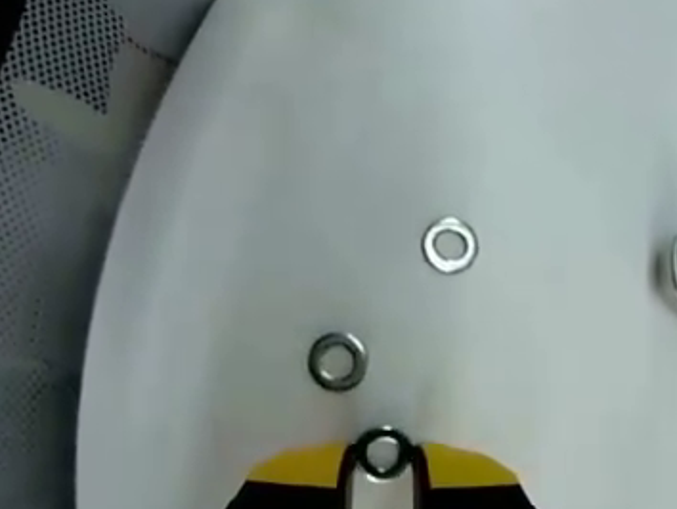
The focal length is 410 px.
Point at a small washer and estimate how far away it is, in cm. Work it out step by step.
Position in the image: (333, 341)
Edge pixels: (337, 331), (337, 391)
Apparent span = 391 − 331 = 60 px
Actual span ≈ 2.0 cm
Depth = focal length × actual span / apparent span = 410 × 2.0 / 60 = 13.7 cm
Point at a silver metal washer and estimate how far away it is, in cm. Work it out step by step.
Position in the image: (448, 265)
Edge pixels: (450, 217), (450, 272)
Apparent span = 272 − 217 = 55 px
Actual span ≈ 2.0 cm
Depth = focal length × actual span / apparent span = 410 × 2.0 / 55 = 14.9 cm
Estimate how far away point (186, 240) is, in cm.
14.0
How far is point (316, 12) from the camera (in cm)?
16.4
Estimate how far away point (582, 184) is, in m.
0.143
